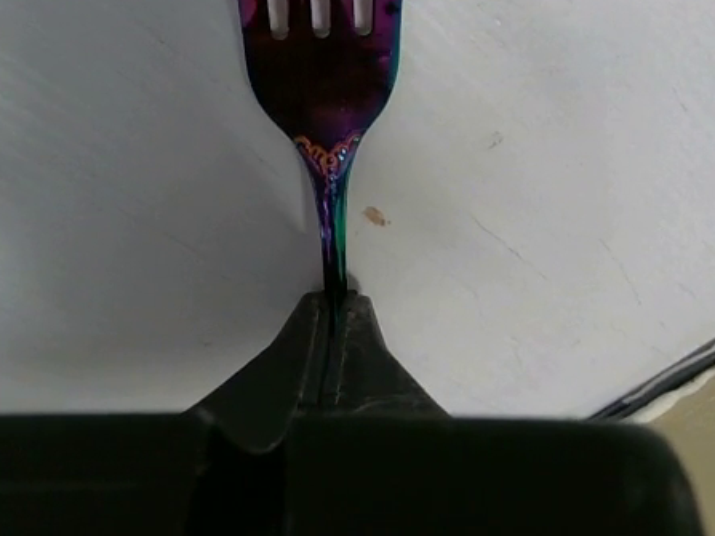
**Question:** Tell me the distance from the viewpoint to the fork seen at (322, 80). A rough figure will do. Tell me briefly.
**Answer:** Relative to the camera, the fork seen at (322, 80) sits at a depth of 4 in.

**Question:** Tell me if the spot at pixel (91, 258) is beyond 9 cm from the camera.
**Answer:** Yes.

